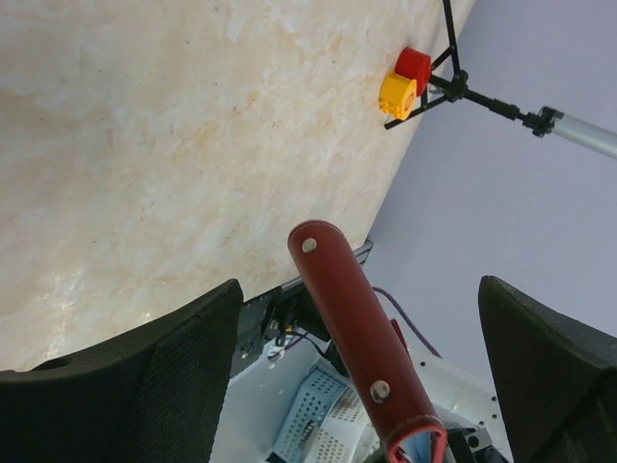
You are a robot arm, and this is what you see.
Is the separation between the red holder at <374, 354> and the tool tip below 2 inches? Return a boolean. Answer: true
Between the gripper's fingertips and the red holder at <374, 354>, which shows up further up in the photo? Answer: the gripper's fingertips
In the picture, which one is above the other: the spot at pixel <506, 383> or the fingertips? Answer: the fingertips
